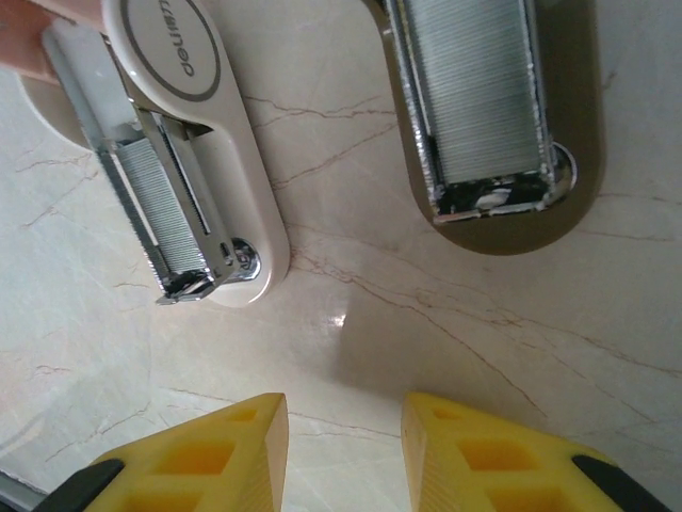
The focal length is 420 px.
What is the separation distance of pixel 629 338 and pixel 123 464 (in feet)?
0.266

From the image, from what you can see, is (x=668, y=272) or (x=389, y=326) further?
(x=389, y=326)

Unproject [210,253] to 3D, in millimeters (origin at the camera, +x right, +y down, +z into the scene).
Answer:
(-25, -1, 82)

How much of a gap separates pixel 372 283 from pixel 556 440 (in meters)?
0.042

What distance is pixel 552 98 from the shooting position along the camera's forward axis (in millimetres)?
51

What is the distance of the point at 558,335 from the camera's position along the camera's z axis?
7.2 cm

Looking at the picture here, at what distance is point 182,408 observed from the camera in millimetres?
141

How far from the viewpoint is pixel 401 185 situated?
0.077 metres

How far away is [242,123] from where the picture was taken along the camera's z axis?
0.274 feet

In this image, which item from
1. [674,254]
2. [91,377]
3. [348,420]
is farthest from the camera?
[91,377]

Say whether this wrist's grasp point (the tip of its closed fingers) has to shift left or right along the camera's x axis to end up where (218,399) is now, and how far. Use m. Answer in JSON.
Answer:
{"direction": "left", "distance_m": 0.038}

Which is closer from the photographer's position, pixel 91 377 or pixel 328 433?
pixel 328 433

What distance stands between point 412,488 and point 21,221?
16.2cm

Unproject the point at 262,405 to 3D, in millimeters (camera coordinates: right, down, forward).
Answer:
(-14, 29, 82)

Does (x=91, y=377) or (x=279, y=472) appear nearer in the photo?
(x=279, y=472)

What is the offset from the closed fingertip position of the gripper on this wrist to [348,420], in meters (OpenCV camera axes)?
(0.002, 0.005, 0.011)

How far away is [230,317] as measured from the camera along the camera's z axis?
0.371 ft

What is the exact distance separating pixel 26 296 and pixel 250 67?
0.155 metres

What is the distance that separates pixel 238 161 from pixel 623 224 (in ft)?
0.221

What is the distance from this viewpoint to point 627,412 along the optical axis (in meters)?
0.070

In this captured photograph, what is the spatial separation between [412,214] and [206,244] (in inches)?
1.58

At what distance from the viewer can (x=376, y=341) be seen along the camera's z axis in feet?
0.301

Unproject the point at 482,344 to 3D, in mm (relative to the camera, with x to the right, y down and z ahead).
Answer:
(28, 16, 80)

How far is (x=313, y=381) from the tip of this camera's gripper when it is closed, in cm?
1.5

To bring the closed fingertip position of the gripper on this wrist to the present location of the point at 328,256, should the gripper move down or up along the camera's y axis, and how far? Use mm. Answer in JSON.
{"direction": "up", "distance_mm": 35}

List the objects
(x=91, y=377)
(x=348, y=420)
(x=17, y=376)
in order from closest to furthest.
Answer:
(x=348, y=420)
(x=91, y=377)
(x=17, y=376)

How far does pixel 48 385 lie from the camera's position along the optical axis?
0.639ft
